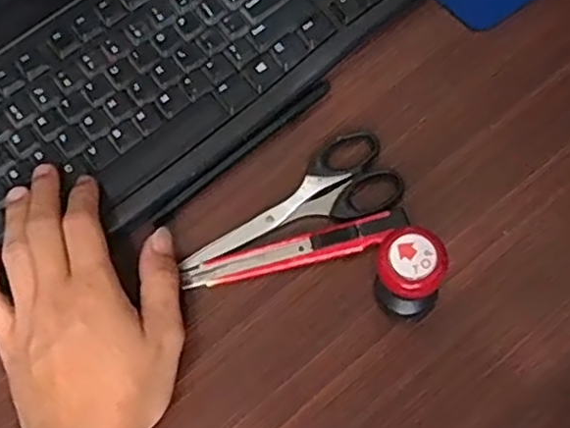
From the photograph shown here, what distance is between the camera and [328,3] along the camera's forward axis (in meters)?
0.453

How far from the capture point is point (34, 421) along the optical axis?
1.173 feet

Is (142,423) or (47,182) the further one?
(47,182)

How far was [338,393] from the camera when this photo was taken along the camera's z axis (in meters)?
0.385

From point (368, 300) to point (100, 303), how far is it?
0.153 m

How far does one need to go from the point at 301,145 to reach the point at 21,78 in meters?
0.193

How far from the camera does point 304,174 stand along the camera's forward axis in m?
0.426

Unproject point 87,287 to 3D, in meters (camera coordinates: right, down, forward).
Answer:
(-0.108, 0.040, 0.368)

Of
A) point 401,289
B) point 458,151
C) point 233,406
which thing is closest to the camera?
point 401,289

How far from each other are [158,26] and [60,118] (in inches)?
3.56

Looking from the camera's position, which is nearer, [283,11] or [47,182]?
[47,182]

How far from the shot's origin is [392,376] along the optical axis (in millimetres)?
383

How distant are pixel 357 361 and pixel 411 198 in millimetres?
109

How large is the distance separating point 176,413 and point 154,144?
0.168m

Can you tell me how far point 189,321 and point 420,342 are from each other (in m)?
0.139

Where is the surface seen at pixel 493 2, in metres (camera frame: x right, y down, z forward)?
(0.146, -0.148, 0.458)

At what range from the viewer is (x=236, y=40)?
44.8cm

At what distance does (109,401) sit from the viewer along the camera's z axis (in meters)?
0.356

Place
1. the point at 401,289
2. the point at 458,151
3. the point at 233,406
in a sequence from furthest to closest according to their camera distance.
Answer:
the point at 458,151
the point at 233,406
the point at 401,289

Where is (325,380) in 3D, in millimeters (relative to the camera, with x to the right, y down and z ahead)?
(24, 97, 388)

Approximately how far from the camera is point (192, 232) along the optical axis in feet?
1.387

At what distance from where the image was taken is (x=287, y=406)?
385mm
